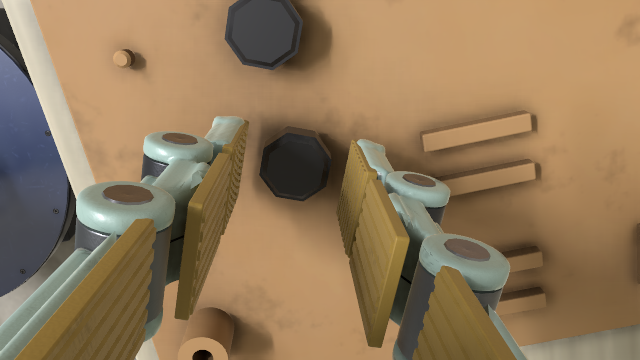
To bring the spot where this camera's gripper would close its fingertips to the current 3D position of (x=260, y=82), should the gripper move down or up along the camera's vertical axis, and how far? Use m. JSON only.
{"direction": "up", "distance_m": 0.043}

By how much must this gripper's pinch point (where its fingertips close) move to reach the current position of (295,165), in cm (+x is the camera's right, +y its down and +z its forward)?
(0.0, -0.9, 2.2)

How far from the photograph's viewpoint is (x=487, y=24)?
0.224m

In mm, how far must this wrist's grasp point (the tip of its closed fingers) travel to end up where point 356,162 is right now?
25

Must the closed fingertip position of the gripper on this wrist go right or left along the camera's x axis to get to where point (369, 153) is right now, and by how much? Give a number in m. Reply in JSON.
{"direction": "right", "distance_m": 0.027}

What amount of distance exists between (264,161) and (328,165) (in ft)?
0.085

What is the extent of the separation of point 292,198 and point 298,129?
1.12 inches

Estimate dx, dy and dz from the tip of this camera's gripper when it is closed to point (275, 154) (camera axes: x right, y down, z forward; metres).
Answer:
(-0.008, -0.013, 0.021)

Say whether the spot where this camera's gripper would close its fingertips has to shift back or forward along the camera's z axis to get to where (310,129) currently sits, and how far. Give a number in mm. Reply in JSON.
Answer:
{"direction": "forward", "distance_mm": 36}

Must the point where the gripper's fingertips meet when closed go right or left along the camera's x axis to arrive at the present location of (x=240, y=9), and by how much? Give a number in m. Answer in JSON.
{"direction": "left", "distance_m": 0.019}

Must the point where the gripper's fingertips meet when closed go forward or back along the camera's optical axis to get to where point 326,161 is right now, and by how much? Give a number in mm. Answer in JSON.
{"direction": "forward", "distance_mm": 23}

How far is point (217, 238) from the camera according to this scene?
6.64 inches

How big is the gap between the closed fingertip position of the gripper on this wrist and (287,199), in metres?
0.047

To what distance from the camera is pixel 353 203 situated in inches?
7.56

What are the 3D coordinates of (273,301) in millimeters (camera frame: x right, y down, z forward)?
(-22, 58, 263)

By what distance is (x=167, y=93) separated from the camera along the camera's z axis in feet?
0.753

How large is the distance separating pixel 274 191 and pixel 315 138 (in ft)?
0.092

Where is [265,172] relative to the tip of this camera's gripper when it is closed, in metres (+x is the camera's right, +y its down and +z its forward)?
(-0.012, -0.006, 0.024)

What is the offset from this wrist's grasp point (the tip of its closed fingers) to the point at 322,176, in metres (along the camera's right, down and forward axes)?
(0.011, -0.004, 0.025)

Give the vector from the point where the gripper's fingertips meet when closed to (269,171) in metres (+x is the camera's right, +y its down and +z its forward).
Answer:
(-0.011, -0.006, 0.023)
